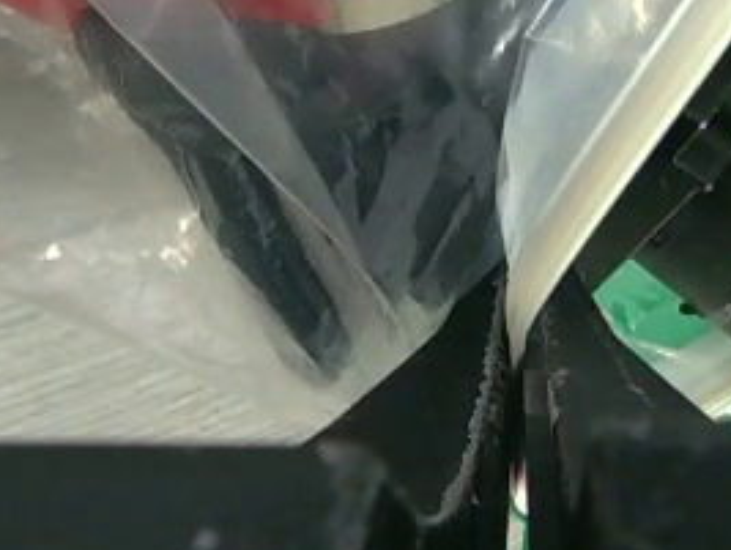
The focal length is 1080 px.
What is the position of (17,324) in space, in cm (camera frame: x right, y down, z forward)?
(-7.9, 1.0, 27.0)

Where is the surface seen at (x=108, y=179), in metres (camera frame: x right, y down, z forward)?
(-0.061, -0.024, 0.271)

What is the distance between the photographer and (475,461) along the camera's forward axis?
0.261 feet

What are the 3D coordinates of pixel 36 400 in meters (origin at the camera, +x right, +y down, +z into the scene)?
(-0.077, 0.029, 0.280)

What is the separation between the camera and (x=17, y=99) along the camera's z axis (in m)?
0.252

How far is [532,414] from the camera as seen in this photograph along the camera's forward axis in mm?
91

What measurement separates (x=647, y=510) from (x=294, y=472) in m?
0.011

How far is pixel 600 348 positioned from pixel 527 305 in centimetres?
1.5

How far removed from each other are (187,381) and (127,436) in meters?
0.020

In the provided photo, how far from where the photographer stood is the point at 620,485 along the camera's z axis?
0.116 ft

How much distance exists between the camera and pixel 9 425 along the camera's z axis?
10.95 inches

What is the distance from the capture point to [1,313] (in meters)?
0.267

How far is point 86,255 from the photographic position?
0.274m

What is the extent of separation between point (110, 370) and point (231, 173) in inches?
4.34

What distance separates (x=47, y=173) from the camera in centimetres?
26.1

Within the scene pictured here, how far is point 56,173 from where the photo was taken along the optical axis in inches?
10.35
